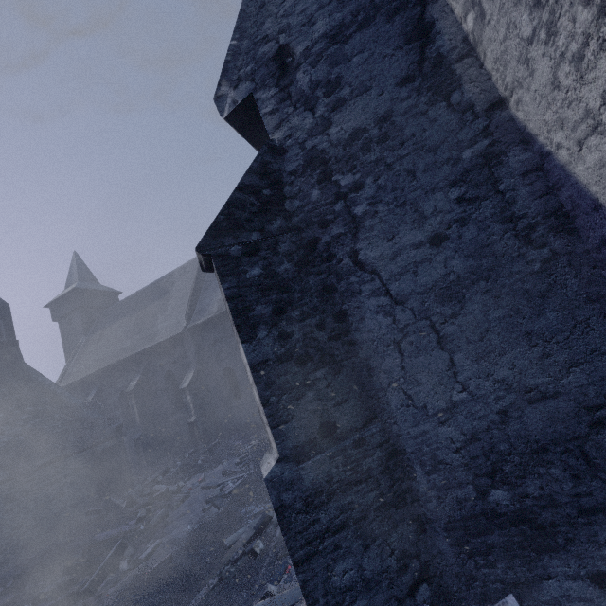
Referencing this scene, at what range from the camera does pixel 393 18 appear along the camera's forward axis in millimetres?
3514

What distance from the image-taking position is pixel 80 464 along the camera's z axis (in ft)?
43.1

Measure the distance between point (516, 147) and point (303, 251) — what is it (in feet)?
7.92

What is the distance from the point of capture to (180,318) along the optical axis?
64.0 feet

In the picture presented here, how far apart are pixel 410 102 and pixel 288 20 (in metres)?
2.13

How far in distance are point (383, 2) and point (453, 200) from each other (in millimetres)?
2550

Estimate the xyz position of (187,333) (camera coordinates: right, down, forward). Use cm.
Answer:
(-706, 189, 1859)

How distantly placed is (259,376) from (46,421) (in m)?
16.3

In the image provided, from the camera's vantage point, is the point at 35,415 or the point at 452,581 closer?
the point at 452,581

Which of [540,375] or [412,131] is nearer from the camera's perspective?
[540,375]

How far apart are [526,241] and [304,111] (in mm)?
3001

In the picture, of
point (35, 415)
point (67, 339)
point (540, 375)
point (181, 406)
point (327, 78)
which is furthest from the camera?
point (67, 339)

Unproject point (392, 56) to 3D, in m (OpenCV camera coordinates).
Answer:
(1.03, -2.85, 3.50)

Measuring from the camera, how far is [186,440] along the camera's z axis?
60.1 ft

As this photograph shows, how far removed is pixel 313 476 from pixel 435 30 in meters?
4.96

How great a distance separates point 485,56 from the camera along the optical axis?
3037 millimetres

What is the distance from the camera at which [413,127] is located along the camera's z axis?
339cm

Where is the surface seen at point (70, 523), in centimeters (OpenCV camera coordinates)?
(-880, 834, 1148)

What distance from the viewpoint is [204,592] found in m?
4.66

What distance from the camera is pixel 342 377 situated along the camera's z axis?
11.4ft

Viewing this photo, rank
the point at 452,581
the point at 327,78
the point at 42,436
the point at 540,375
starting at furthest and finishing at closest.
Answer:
the point at 42,436 > the point at 327,78 > the point at 452,581 > the point at 540,375

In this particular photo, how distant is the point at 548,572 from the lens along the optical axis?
280 centimetres

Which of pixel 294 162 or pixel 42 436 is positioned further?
pixel 42 436
